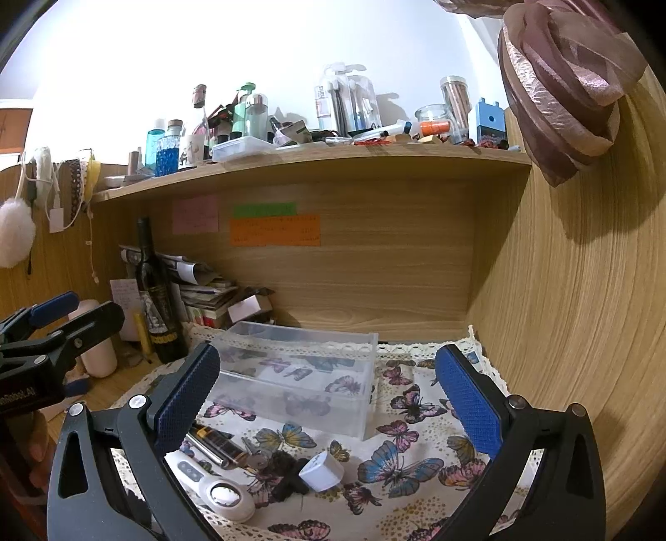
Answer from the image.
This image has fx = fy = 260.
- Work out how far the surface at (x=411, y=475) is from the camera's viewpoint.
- 21 centimetres.
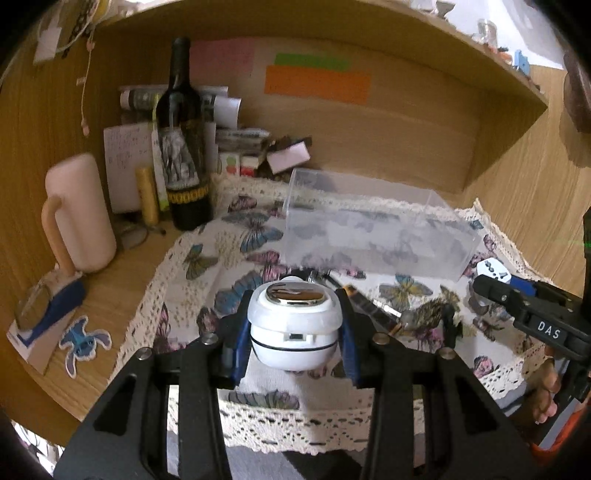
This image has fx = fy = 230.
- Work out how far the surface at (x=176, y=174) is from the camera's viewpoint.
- 27 centimetres.
